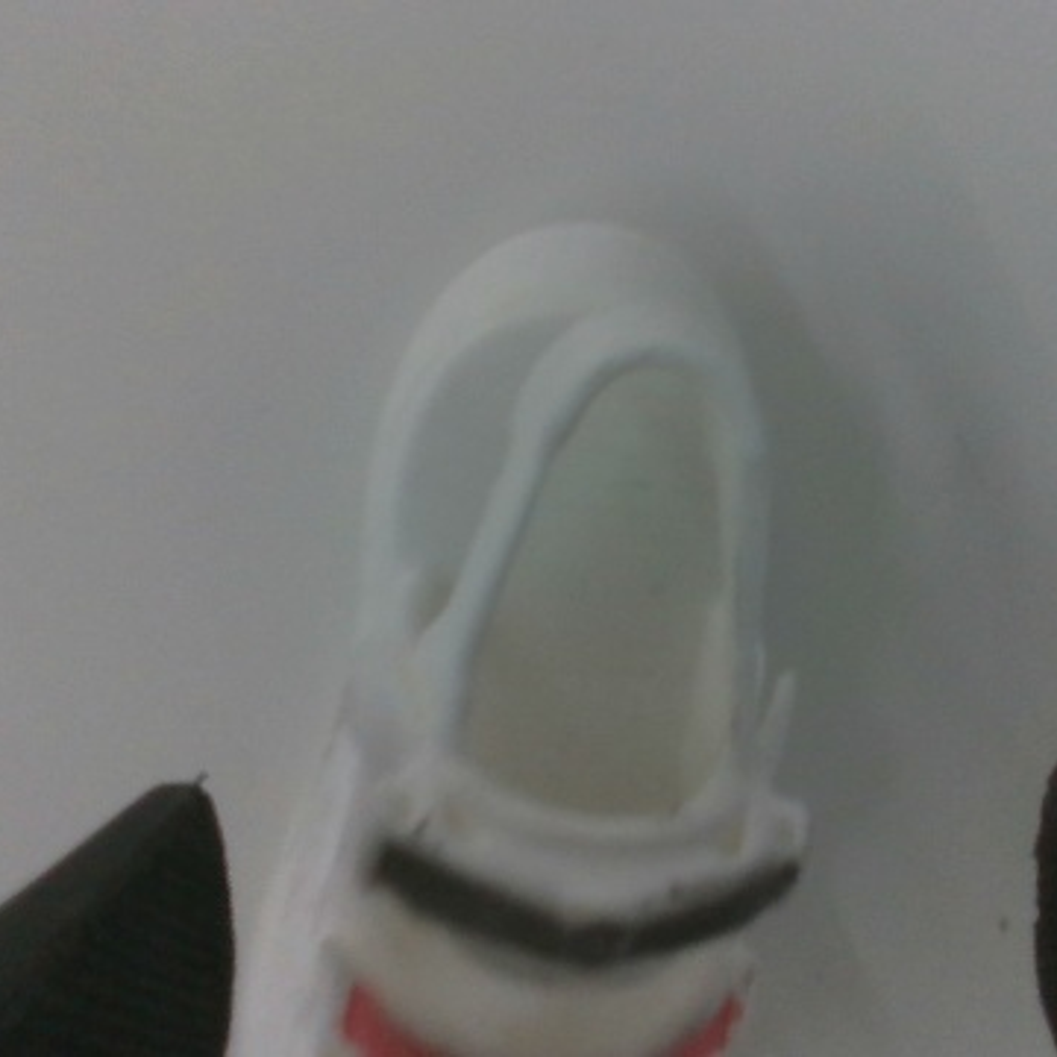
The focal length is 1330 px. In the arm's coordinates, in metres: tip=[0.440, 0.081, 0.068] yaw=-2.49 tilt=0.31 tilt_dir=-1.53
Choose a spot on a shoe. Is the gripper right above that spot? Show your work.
Shoe: at (568, 706)
Going straight down, the gripper lands at: (559, 707)
Gap right in the picture ≈ 0.001 m
Gap up in the picture ≈ 0.000 m
Picture right, in the arm's axes = (cos(yaw), sin(yaw)) = (cos(-2.49), sin(-2.49)) = (-0.795, -0.606)
Picture up, in the arm's axes = (-sin(yaw), cos(yaw)) = (0.606, -0.795)
Move = gap right · picture right + gap up · picture up = 0.001 · (-0.795, -0.606) + 0.000 · (0.606, -0.795) = (-0.001, -0.001) m
Goal = tip + move = (0.440, 0.081) + (-0.001, -0.001) = (0.439, 0.080) m
Distance to move = √((-0.001)² + (-0.001)²) = 0.001 m
Lined up (within 0.02 m)? 0.001 < 0.02, so yes
